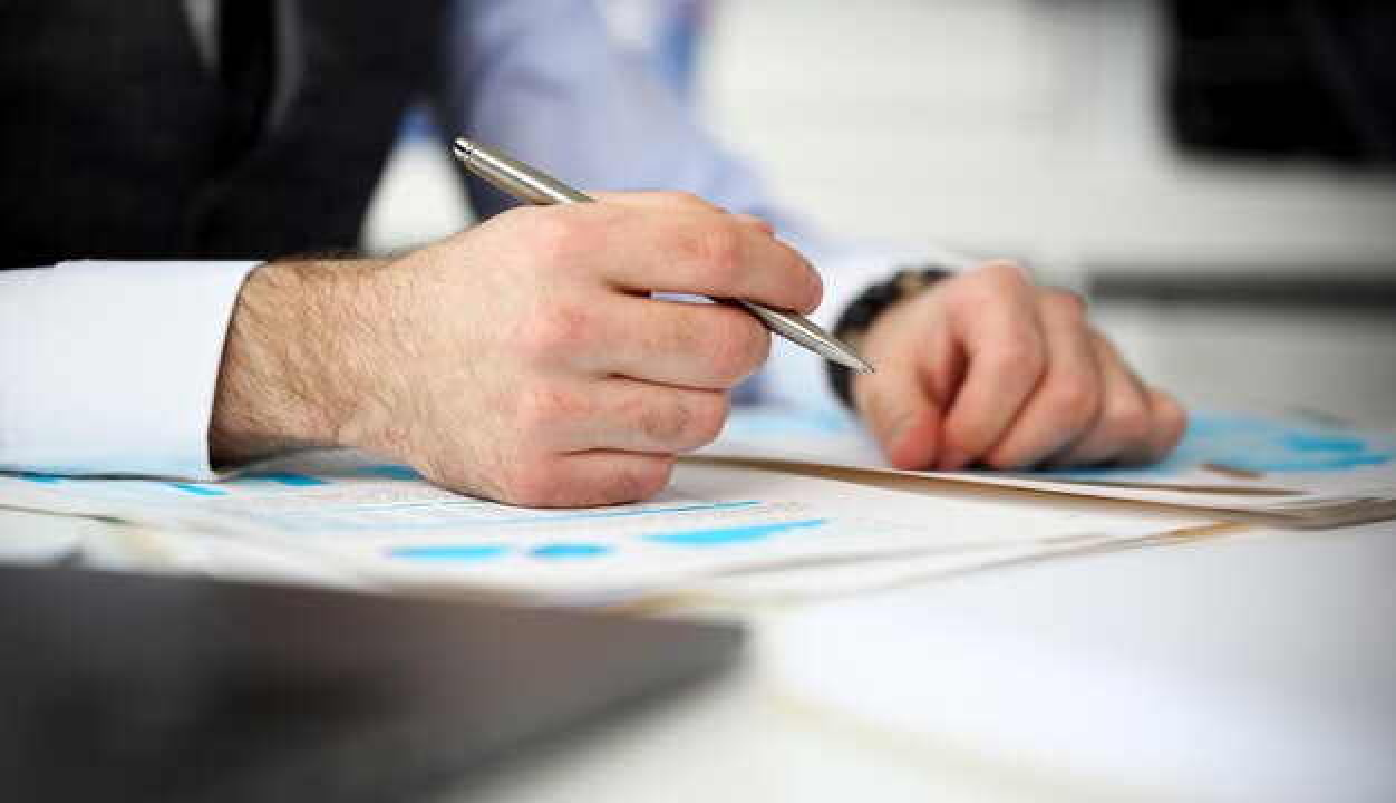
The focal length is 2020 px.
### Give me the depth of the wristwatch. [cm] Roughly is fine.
69 cm

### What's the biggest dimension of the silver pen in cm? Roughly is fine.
13 cm

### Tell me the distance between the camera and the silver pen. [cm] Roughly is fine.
54 cm

